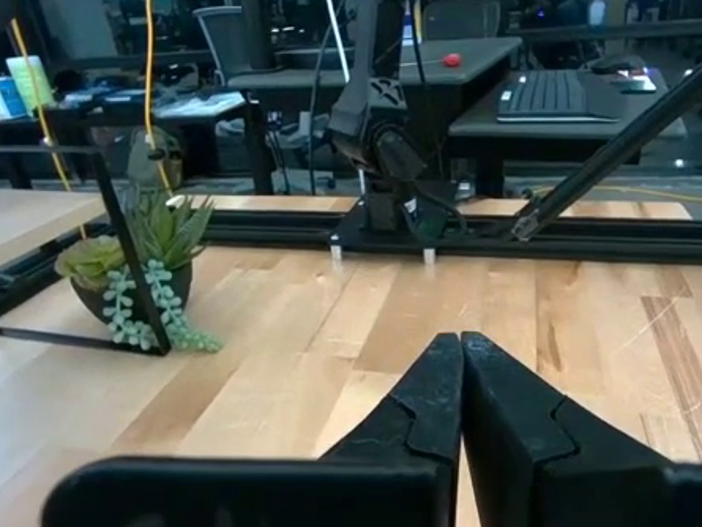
What is the depth value of the spot at pixel [519, 433]?
around 6.3 centimeters
distance from camera to the spot at pixel [185, 507]?
around 3.7 centimeters
What's the distance to the spot at pixel [275, 70] from the camera position?
around 101.1 centimeters
I'd like the distance from the camera to the spot at pixel [627, 341].
around 39.5 centimeters
Quick check: how far is the spot at pixel [627, 341] from the spot at pixel [185, 507]?
around 43.2 centimeters
what depth is the spot at pixel [592, 300] at
around 45.5 centimeters
